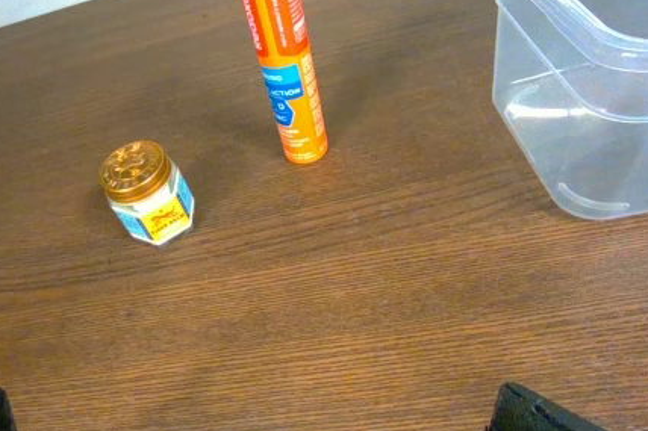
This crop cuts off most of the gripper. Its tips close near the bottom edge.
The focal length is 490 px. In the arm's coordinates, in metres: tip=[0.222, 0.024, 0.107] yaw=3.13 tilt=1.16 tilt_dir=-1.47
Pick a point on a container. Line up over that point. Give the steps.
Container: at (616, 94)
Going straight down, the gripper lands: below the picture
Gap right in the picture ~ 0.125 m
Gap up in the picture ~ 0.119 m
Picture right, in the arm's axes = (cos(yaw), sin(yaw)) = (cos(3.13), sin(3.13)) = (-1.000, 0.012)
Picture up, in the arm's axes = (-sin(yaw), cos(yaw)) = (-0.012, -1.000)
Move = gap right * picture right + gap up * picture up = 0.125 * (-1.000, 0.012) + 0.119 * (-0.012, -1.000) = (-0.126, -0.117) m
New position = tip + move = (0.222, 0.024) + (-0.126, -0.117) = (0.096, -0.093) m
Length of the move = sqrt((-0.126)**2 + (-0.117)**2) = 0.172 m
Already lined up (within 0.02 m)? 0.172 >= 0.02, so no
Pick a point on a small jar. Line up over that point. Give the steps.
Small jar: at (143, 183)
Going straight down, the gripper lands: below the picture
Gap right in the picture ~ -0.081 m
Gap up in the picture ~ 0.154 m
Picture right, in the arm's axes = (cos(yaw), sin(yaw)) = (cos(3.13), sin(3.13)) = (-1.000, 0.012)
Picture up, in the arm's axes = (-sin(yaw), cos(yaw)) = (-0.012, -1.000)
Move = gap right * picture right + gap up * picture up = -0.081 * (-1.000, 0.012) + 0.154 * (-0.012, -1.000) = (0.079, -0.155) m
New position = tip + move = (0.222, 0.024) + (0.079, -0.155) = (0.301, -0.131) m
Length of the move = sqrt(0.079**2 + (-0.155)**2) = 0.174 m
Already lined up (within 0.02 m)? 0.174 >= 0.02, so no
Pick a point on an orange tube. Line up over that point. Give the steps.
Orange tube: at (291, 79)
Going straight down, the gripper lands: below the picture
Gap right in the picture ~ 0.004 m
Gap up in the picture ~ 0.197 m
Picture right, in the arm's axes = (cos(yaw), sin(yaw)) = (cos(3.13), sin(3.13)) = (-1.000, 0.012)
Picture up, in the arm's axes = (-sin(yaw), cos(yaw)) = (-0.012, -1.000)
Move = gap right * picture right + gap up * picture up = 0.004 * (-1.000, 0.012) + 0.197 * (-0.012, -1.000) = (-0.006, -0.197) m
New position = tip + move = (0.222, 0.024) + (-0.006, -0.197) = (0.216, -0.173) m
Length of the move = sqrt((-0.006)**2 + (-0.197)**2) = 0.197 m
Already lined up (within 0.02 m)? 0.197 >= 0.02, so no
